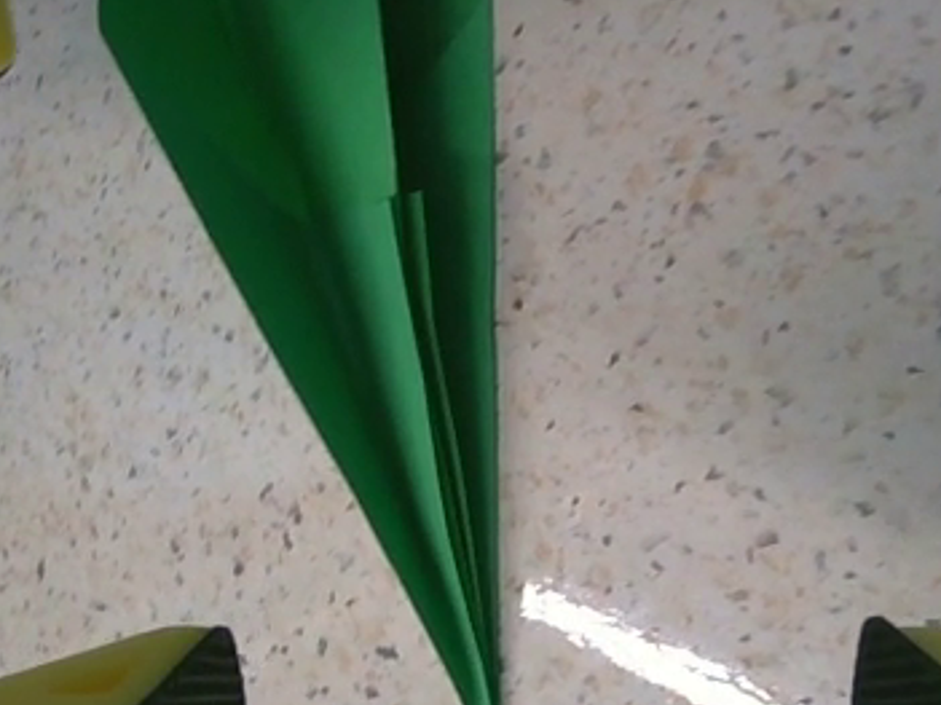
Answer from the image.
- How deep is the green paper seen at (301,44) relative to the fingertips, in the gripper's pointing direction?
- 5.2 inches
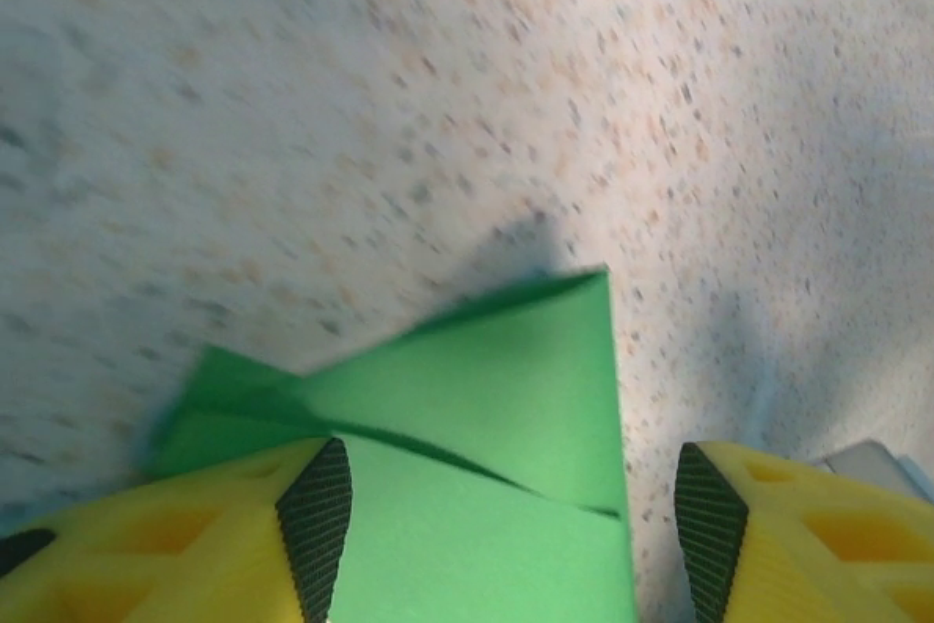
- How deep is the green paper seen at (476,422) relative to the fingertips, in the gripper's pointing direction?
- 0.9 inches
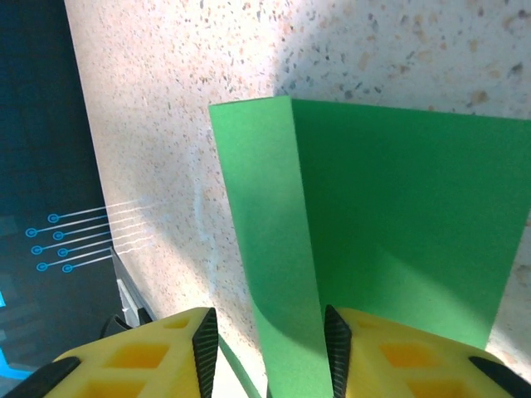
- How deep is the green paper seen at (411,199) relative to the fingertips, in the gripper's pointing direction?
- 0.7 inches
